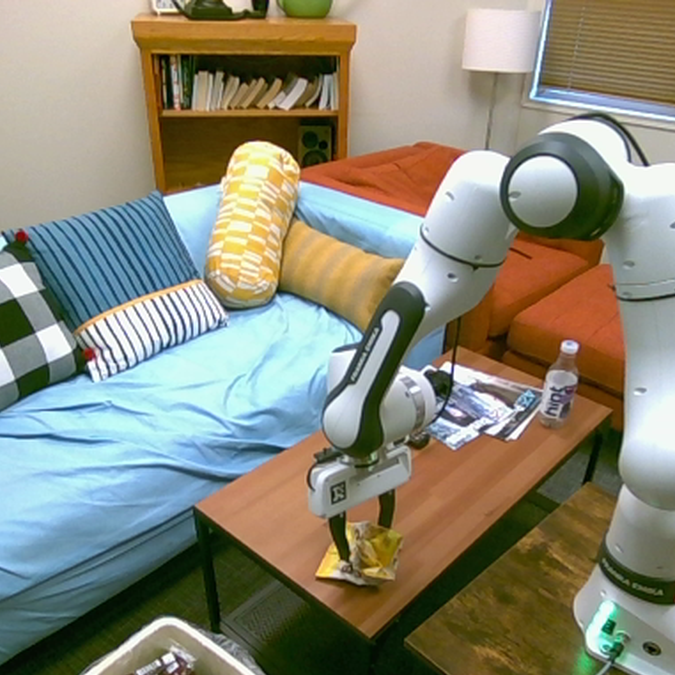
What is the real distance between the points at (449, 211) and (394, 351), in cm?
17.6
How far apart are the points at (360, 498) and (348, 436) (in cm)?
20.9
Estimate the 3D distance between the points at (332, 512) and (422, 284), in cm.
39.8
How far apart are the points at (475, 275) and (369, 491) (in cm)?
41.9
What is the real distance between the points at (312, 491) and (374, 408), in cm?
22.2
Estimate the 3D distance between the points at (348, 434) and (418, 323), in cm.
17.8
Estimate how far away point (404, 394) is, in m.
0.97
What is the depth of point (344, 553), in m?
1.14
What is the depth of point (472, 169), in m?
0.79
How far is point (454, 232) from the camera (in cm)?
81.4
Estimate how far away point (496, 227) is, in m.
0.81
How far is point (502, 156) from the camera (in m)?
0.80
